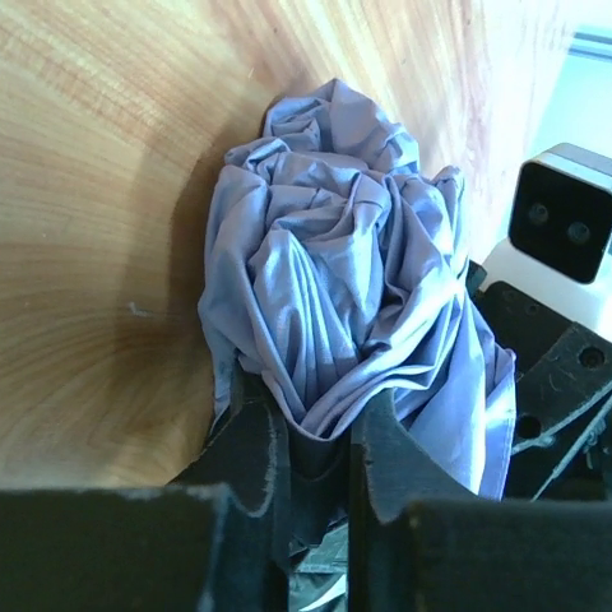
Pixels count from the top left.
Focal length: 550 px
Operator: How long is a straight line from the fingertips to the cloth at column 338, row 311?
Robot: 3.7 cm
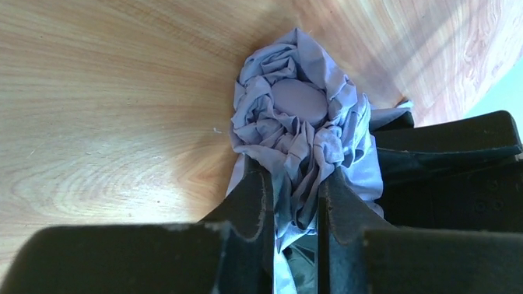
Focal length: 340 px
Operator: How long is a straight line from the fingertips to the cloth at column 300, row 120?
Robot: 3.0 cm
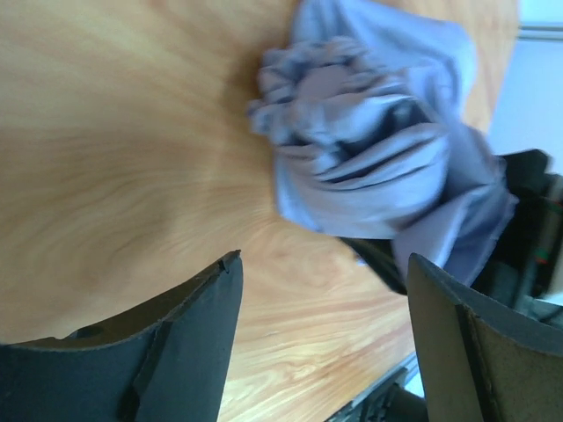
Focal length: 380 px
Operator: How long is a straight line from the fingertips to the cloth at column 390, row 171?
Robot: 4.2 cm
